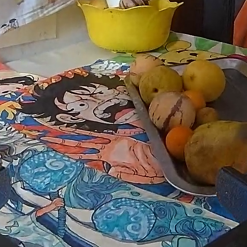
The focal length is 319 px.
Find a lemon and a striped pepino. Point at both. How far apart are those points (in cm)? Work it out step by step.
Lemon: pixel (204, 79), depth ≈ 37.3 cm
Striped pepino: pixel (171, 111), depth ≈ 31.4 cm
Difference in the image plane ≈ 6.2 cm
Depth difference = 37.3 − 31.4 = 5.9 cm
Total distance = √(difference in the image plane² + depth difference²) = √(6.2² + 5.9²) = 8.6 cm
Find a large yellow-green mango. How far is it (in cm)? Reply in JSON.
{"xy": [220, 150], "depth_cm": 21.9}
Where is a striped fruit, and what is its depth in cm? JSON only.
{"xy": [133, 0], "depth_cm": 55.8}
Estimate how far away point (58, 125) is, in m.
0.359
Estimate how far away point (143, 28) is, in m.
0.591
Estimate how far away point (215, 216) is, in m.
0.207
